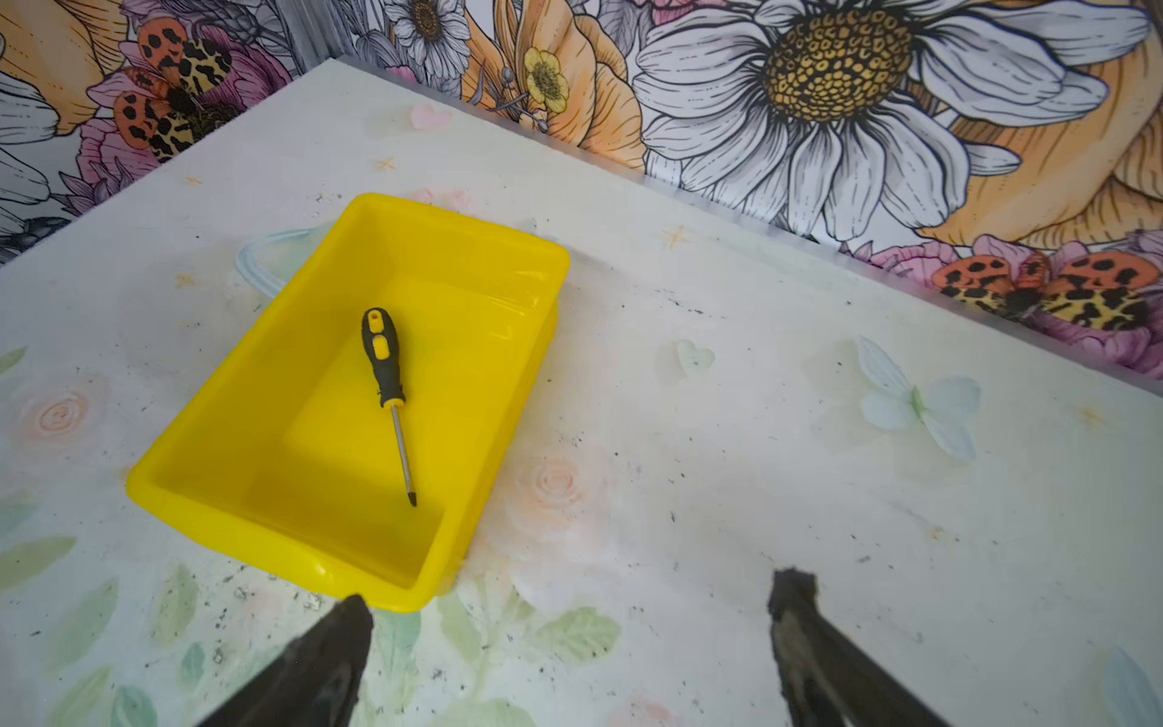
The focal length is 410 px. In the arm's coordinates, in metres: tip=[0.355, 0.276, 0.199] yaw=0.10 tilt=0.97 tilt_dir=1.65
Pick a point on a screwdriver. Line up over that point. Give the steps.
Screwdriver: pixel (389, 389)
Where the gripper would land: (560, 614)
Error right in the picture ≈ -0.132 m
Error up in the picture ≈ 0.145 m
Picture right, in the arm's axes = (cos(yaw), sin(yaw)) = (cos(0.10), sin(0.10)) = (0.995, 0.100)
Picture up, in the arm's axes = (-sin(yaw), cos(yaw)) = (-0.100, 0.995)
Move = error right × picture right + error up × picture up = -0.132 × (0.995, 0.100) + 0.145 × (-0.100, 0.995) = (-0.146, 0.131) m
Goal = tip + move = (0.355, 0.276) + (-0.146, 0.131) = (0.209, 0.407) m
Length of the move = √((-0.146)² + 0.131²) = 0.196 m
Lined up before moving (within 0.02 m)? 0.196 ≥ 0.02, so no
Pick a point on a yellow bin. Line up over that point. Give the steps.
Yellow bin: pixel (207, 440)
Where the gripper would land: (560, 614)
Error right in the picture ≈ -0.216 m
Error up in the picture ≈ 0.090 m
Picture right, in the arm's axes = (cos(yaw), sin(yaw)) = (cos(0.10), sin(0.10)) = (0.995, 0.100)
Picture up, in the arm's axes = (-sin(yaw), cos(yaw)) = (-0.100, 0.995)
Move = error right × picture right + error up × picture up = -0.216 × (0.995, 0.100) + 0.090 × (-0.100, 0.995) = (-0.224, 0.068) m
Goal = tip + move = (0.355, 0.276) + (-0.224, 0.068) = (0.131, 0.344) m
Length of the move = √((-0.224)² + 0.068²) = 0.234 m
Lined up before moving (within 0.02 m)? 0.234 ≥ 0.02, so no
